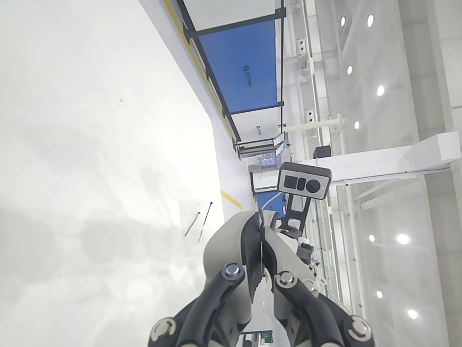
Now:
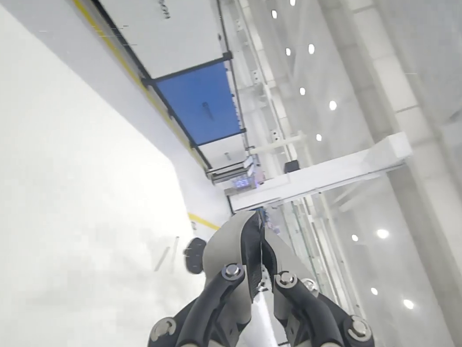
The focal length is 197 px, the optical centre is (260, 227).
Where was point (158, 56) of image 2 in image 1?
[205, 4]
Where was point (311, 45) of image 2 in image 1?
[371, 16]
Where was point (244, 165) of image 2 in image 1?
[274, 142]
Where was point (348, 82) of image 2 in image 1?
[405, 66]
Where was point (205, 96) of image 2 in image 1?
[247, 57]
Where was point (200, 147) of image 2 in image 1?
[232, 116]
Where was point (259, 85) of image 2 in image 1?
[304, 57]
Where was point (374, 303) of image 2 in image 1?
[377, 306]
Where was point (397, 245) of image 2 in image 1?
[415, 253]
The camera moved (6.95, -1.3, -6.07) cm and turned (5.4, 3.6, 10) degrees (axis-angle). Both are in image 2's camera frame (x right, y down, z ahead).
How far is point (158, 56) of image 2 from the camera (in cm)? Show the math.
In image 1: (205, 4)
Lens distortion: small
With the camera's turn undone = (205, 4) rotated by (-5.4, -3.6, -10) degrees = (163, 50)
Parallax in y = 50 - 56 = -6 px, too small to triangulate
Estimated depth: about 171.7 cm
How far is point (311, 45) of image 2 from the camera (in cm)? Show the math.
In image 1: (371, 16)
Lens distortion: too large to triangulate
Estimated depth: about 420.7 cm
